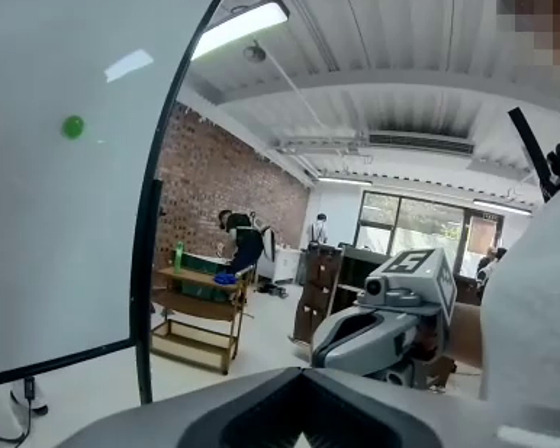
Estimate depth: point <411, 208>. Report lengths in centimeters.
465.4 cm
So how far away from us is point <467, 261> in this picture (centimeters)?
409.6 cm
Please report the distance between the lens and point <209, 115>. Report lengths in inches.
132.1 in
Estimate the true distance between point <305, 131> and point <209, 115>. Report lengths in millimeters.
1668 mm
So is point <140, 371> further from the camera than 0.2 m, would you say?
yes
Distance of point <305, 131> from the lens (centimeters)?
393.2 cm
